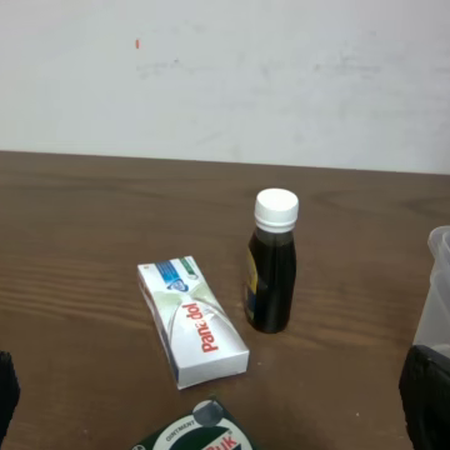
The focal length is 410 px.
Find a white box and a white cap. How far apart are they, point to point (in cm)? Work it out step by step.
White box: pixel (205, 349), depth ≈ 27.4 cm
White cap: pixel (278, 201), depth ≈ 27.6 cm
Difference in the image plane ≈ 11.1 cm
Depth difference = 27.6 − 27.4 = 0.2 cm
Straight-line distance = √(difference in the image plane² + depth difference²) = √(11.1² + 0.2²) = 11.1 cm
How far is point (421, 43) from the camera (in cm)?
47.9
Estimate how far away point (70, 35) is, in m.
0.526
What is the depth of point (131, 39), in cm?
51.8
